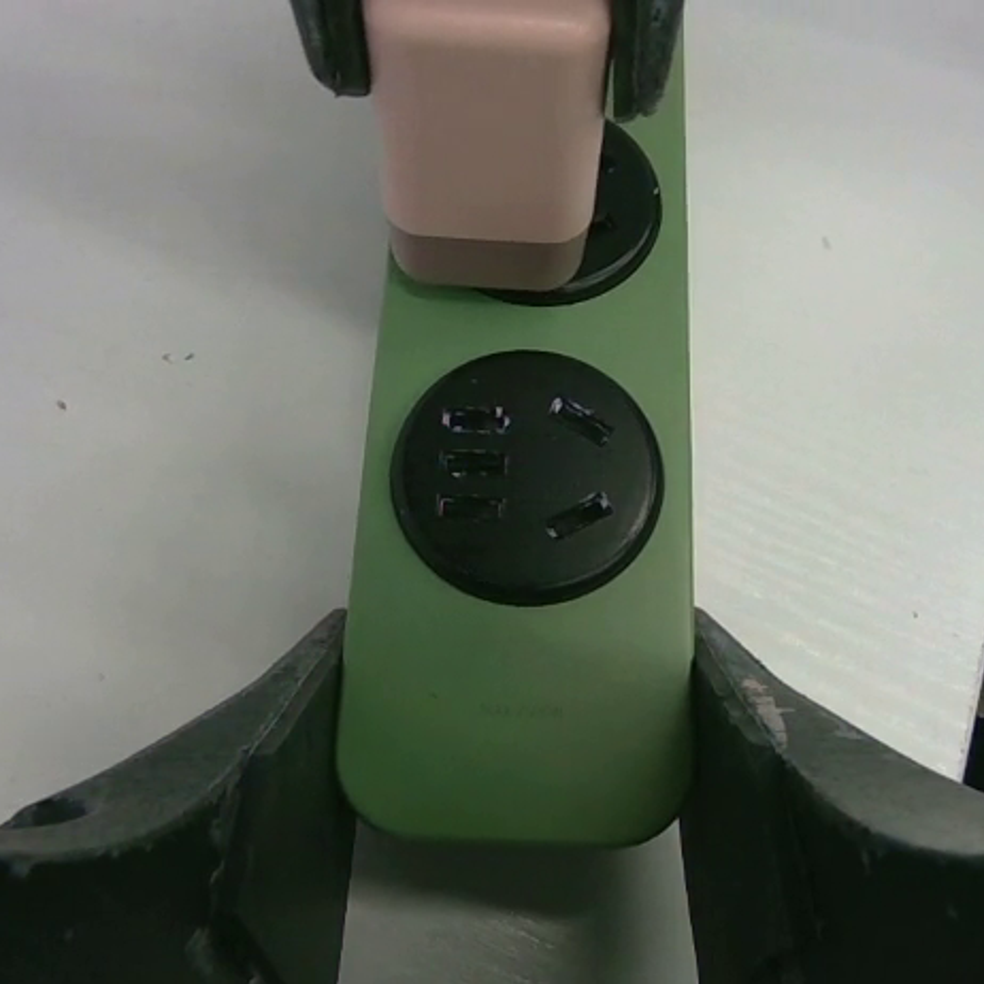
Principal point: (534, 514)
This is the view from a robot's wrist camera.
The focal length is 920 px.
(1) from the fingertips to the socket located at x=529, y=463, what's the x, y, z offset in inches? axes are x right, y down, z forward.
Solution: (0.1, -1.0, -1.0)
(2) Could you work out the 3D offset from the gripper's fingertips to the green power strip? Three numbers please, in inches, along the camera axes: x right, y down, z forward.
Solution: (0.0, 0.2, -1.3)
